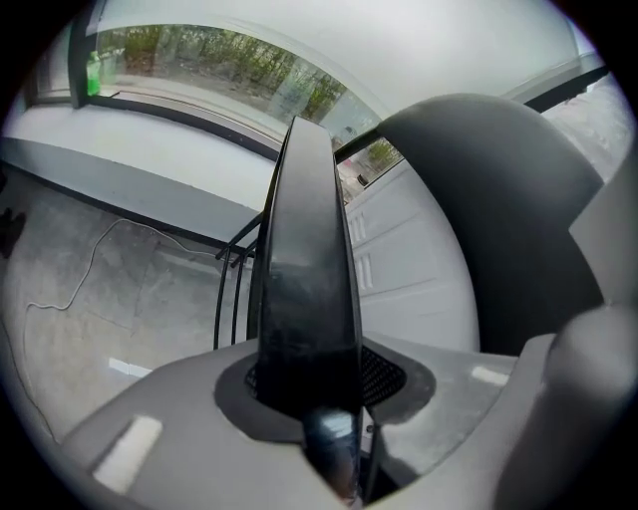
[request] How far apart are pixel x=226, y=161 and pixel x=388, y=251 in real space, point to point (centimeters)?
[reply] Measured in 3D, the distance from pixel x=226, y=161 to pixel x=388, y=251 is 54.8 cm.
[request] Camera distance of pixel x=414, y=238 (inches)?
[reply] Pixel x=414, y=238 sits 6.6 in from the camera.
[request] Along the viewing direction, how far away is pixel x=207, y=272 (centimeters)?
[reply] The camera is separated from pixel x=207, y=272 by 61.6 cm.
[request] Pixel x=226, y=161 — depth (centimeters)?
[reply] From the lens, pixel x=226, y=161 is about 40.5 cm away.
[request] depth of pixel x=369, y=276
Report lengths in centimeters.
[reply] The estimated depth of pixel x=369, y=276 from the camera is 20.8 cm.
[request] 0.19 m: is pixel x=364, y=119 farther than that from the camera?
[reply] Yes.
